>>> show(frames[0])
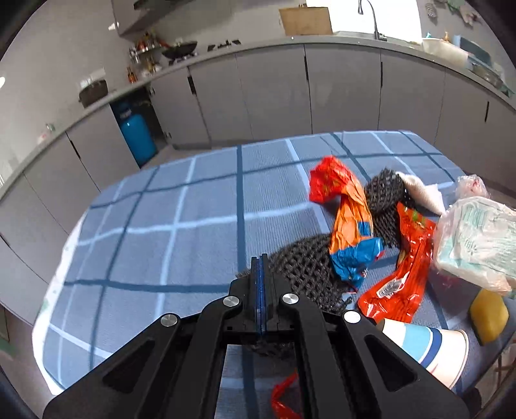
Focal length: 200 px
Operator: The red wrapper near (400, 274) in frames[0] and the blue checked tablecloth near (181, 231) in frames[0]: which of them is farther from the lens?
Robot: The blue checked tablecloth.
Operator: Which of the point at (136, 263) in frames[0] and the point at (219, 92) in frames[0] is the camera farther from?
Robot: The point at (219, 92) in frames[0].
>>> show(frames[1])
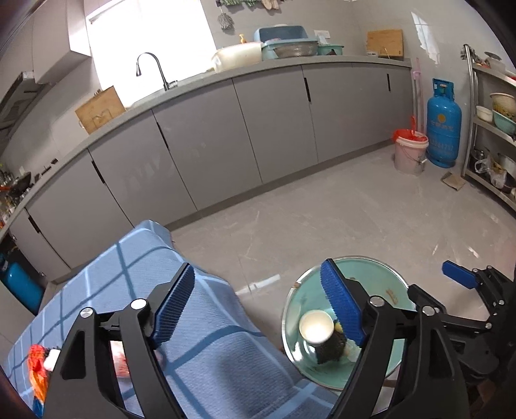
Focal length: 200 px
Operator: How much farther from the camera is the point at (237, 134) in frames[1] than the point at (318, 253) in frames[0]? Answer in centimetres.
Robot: 84 cm.
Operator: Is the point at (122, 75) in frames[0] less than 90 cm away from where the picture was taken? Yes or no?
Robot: No.
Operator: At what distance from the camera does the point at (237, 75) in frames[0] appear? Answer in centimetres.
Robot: 107 cm.
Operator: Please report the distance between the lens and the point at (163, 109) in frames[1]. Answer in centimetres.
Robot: 82 cm.
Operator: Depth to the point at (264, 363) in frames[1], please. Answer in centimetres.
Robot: 15 cm.
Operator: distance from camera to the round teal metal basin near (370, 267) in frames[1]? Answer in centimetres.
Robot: 29 cm.
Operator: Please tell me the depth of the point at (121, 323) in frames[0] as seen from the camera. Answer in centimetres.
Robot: 19 cm.
